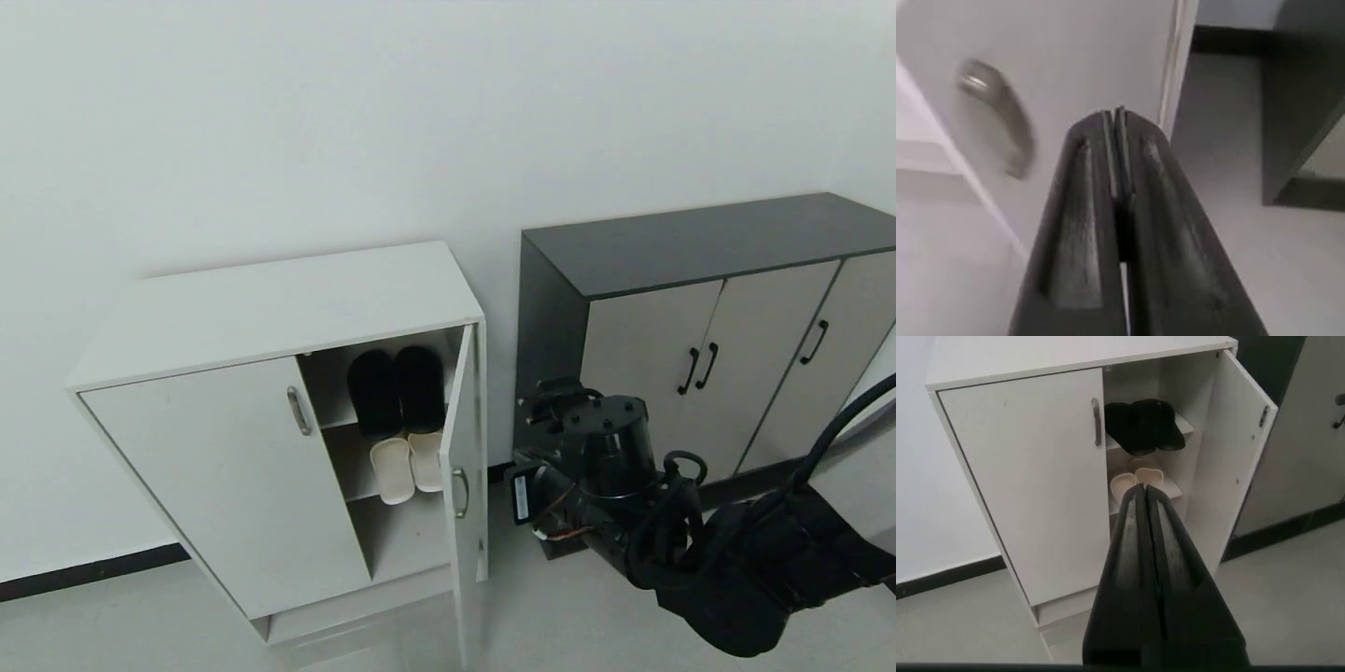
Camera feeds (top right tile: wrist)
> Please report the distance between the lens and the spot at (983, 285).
95.3 cm
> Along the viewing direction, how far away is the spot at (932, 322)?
93.7 cm
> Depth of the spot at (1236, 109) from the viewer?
105.9 cm
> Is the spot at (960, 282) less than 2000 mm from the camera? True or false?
true
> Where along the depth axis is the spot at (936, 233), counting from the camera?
98.5 cm
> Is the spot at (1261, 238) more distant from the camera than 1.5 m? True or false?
false
